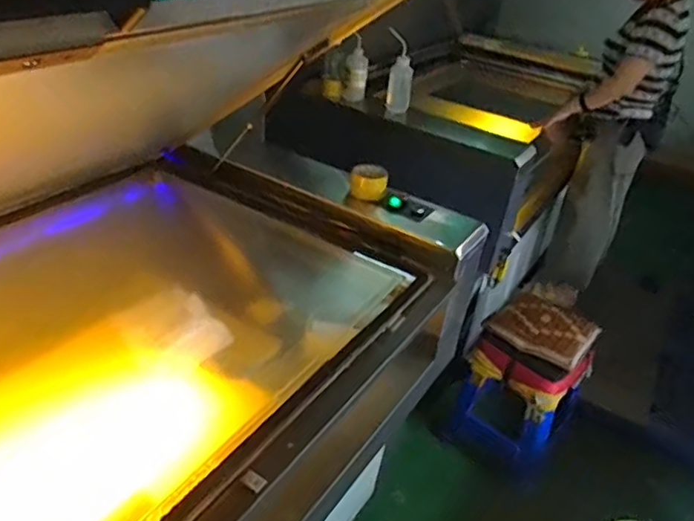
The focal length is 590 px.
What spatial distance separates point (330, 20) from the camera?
1.085m

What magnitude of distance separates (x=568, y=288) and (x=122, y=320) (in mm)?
2088

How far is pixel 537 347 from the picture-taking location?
1883mm

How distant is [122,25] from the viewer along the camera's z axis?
1.799 feet

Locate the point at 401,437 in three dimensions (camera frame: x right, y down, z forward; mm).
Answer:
(187, 600, 1995)

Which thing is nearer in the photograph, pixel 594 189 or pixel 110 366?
pixel 110 366

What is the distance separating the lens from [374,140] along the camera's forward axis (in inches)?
83.54

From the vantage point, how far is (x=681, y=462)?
6.054 ft

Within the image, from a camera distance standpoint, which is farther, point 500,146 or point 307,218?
point 500,146

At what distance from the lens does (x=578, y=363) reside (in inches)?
70.79

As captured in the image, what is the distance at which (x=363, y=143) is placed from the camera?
2120 millimetres

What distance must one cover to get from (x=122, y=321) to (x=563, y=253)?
2017mm

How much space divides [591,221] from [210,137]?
69.31 inches

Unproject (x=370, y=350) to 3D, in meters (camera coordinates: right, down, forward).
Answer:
(0.042, 0.156, 1.024)

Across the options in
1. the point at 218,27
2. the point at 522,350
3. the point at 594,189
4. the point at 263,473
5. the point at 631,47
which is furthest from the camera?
the point at 594,189

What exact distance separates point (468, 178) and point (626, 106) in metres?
0.689

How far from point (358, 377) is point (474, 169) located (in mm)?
1432

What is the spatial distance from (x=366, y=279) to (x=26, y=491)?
3.246ft

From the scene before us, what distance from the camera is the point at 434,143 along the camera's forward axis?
85.09 inches

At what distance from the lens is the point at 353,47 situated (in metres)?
1.941

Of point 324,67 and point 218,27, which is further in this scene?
point 324,67

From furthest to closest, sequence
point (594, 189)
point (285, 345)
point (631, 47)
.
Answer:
point (594, 189), point (631, 47), point (285, 345)

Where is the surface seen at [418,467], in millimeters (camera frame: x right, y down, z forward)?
(239, 694, 1967)
